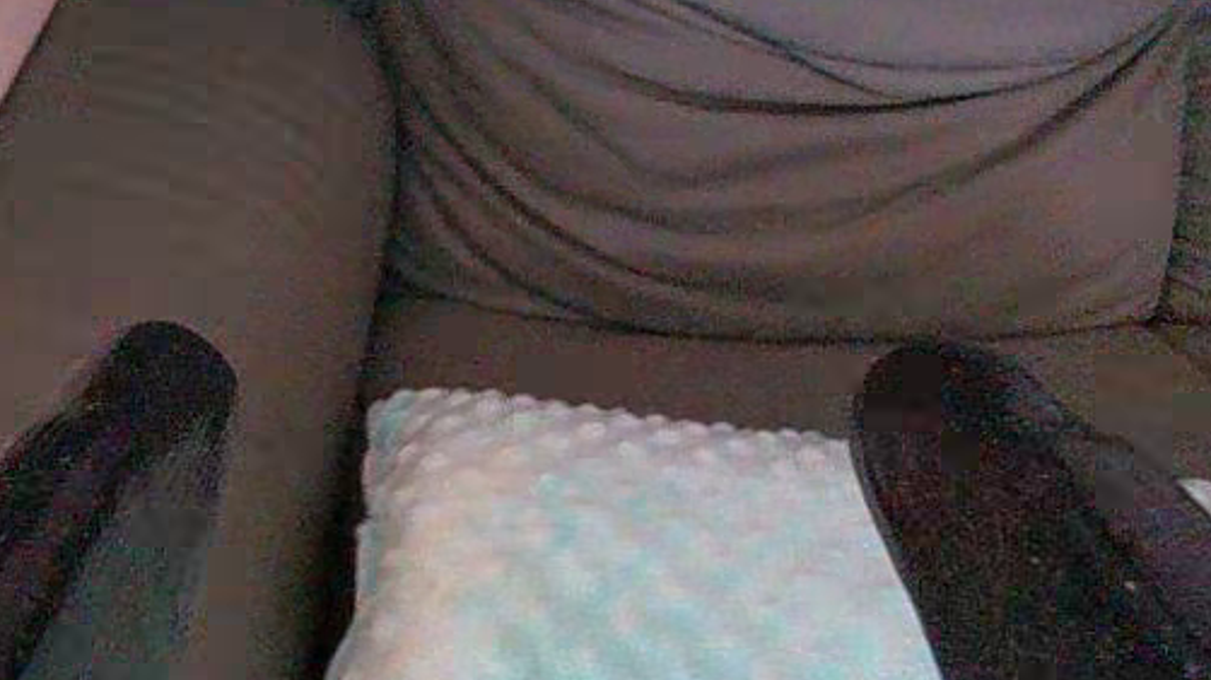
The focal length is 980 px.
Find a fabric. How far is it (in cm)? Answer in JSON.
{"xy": [785, 39], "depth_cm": 49.4}
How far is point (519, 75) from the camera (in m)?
0.501
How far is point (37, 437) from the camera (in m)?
0.077
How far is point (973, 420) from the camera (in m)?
0.083
